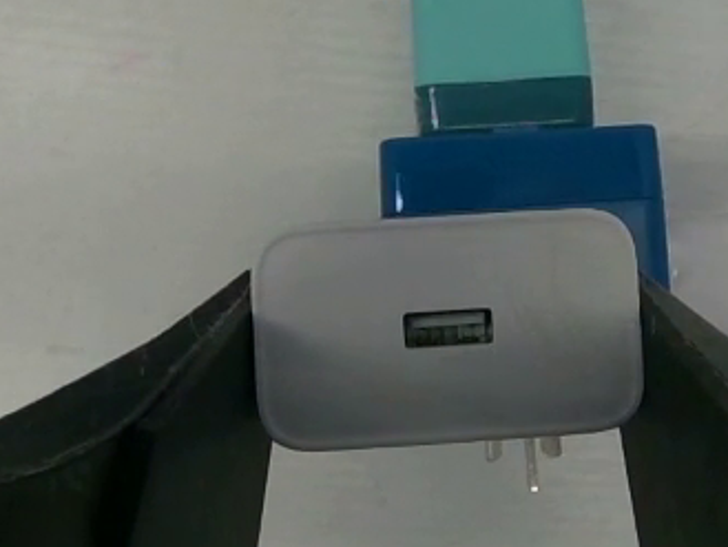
To back away from the teal block located at (498, 23), should the gripper move toward the left or right side of the image?
A. left
B. right
A
If you ran np.flipud on the photo, which side would the teal block located at (498, 23) appear on, right or left?
A. left
B. right
B
In a camera frame with z pointing forward, is the z-offset from the blue socket block located at (525, 180) to the grey USB charger plug negative or positive?
A. negative
B. positive
A
For someone facing the lens head-on, which arm, right or left, would have to reach across their body to touch the blue socket block located at (525, 180)?
A. right
B. left
A
If pixel size alone were used to judge real size, would that method overestimate or underestimate the teal block located at (498, 23) relative to the grey USB charger plug?
A. overestimate
B. underestimate
B
